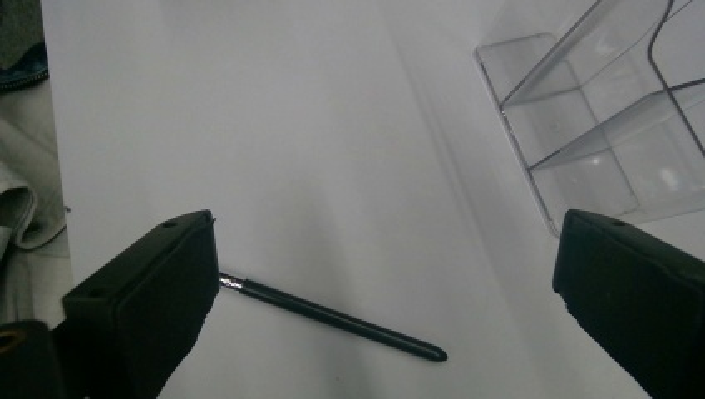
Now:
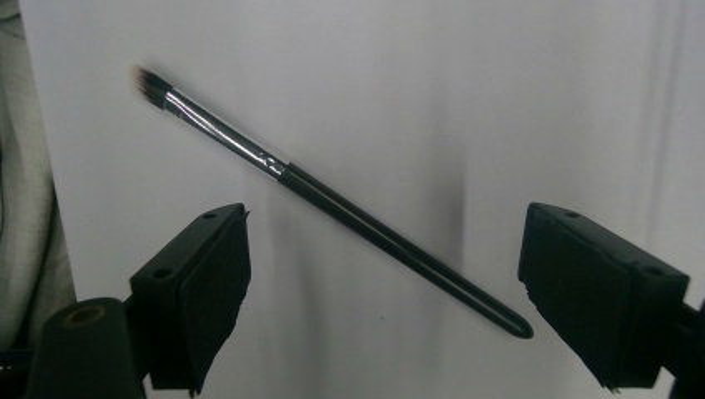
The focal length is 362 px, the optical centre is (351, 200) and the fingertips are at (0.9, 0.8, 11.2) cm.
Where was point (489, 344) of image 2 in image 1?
[421, 376]
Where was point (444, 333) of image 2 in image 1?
[384, 376]
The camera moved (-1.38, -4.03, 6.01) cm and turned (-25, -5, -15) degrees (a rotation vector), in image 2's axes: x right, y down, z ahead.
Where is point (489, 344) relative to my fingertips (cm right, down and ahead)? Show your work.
Match in image 1: (421, 376)
Lens distortion: small
Without the rotation = (421, 376) rotated by (25, 5, 15) degrees = (421, 223)
Disparity in y = 223 - 344 = -121 px
Pixels from centre = 223 - 200 = 23 px
Depth = (focal length · move down - pixels from centre · move ahead) / disparity = (362 · (-4.03) - 23 · 6.01) / (-121) = (-1458.86 - 138.23) / (-121) = -1597.09 / (-121) = 13.2 cm
Right of the camera = (x - centre x) · depth / focal length = (489 - 351) · 13.2 / 362 = 5.0 cm
Down from the camera = (y - centre y) · depth / focal length = (344 - 200) · 13.2 / 362 = 5.3 cm
From the fingertips = (right, down, depth) - fingertips = (5.0, 5.3, 13.2) - (0.9, 0.8, 11.2) = (4.1, 4.5, 2.0) cm
Would closing now pinch that exact spot? no
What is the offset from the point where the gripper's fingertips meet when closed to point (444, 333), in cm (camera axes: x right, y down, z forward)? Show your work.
Match in image 1: (384, 376)
Lens distortion: small
Without the rotation = (384, 376) rotated by (25, 5, 15) degrees = (388, 214)
Disparity in y = 214 - 333 = -119 px
Pixels from centre = 214 - 200 = 14 px
Depth = (focal length · move down - pixels from centre · move ahead) / disparity = (362 · (-4.03) - 14 · 6.01) / (-119) = (-1458.86 - 84.14) / (-119) = -1543 / (-119) = 13.0 cm
Right of the camera = (x - centre x) · depth / focal length = (444 - 351) · 13.0 / 362 = 3.3 cm
Down from the camera = (y - centre y) · depth / focal length = (333 - 200) · 13.0 / 362 = 4.8 cm
From the fingertips = (right, down, depth) - fingertips = (3.3, 4.8, 13.0) - (0.9, 0.8, 11.2) = (2.4, 4.0, 1.8) cm
Would closing now pinch that exact spot? no
